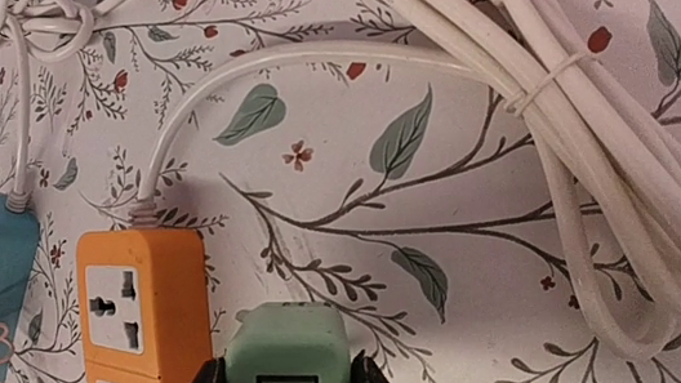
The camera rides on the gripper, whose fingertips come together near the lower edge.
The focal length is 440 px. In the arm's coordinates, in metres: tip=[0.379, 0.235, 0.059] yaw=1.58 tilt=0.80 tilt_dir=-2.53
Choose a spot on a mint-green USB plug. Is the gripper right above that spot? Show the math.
Mint-green USB plug: at (285, 377)
Going straight down, the gripper lands at: (288, 377)
Gap right in the picture ≈ 0.007 m
Gap up in the picture ≈ 0.005 m
Picture right, in the arm's axes = (cos(yaw), sin(yaw)) = (cos(1.58), sin(1.58)) = (-0.009, 1.000)
Picture up, in the arm's axes = (-sin(yaw), cos(yaw)) = (-1.000, -0.009)
Move = gap right * picture right + gap up * picture up = 0.007 * (-0.009, 1.000) + 0.005 * (-1.000, -0.009) = (-0.005, 0.007) m
New position = tip + move = (0.379, 0.235) + (-0.005, 0.007) = (0.374, 0.242) m
Length of the move = sqrt((-0.005)^2 + 0.007^2) = 0.009 m
Lined up (within 0.02 m)? 0.009 < 0.02, so yes
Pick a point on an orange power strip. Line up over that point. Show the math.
Orange power strip: at (137, 325)
Going straight down, the gripper lands at: (288, 377)
Gap right in the picture ≈ -0.081 m
Gap up in the picture ≈ -0.001 m
Picture right, in the arm's axes = (cos(yaw), sin(yaw)) = (cos(1.58), sin(1.58)) = (-0.009, 1.000)
Picture up, in the arm's axes = (-sin(yaw), cos(yaw)) = (-1.000, -0.009)
Move = gap right * picture right + gap up * picture up = -0.081 * (-0.009, 1.000) + (-0.001) * (-1.000, -0.009) = (0.002, -0.081) m
New position = tip + move = (0.379, 0.235) + (0.002, -0.081) = (0.381, 0.154) m
Length of the move = sqrt(0.002^2 + (-0.081)^2) = 0.081 m
Lined up before the move (within 0.02 m)? 0.081 >= 0.02, so no
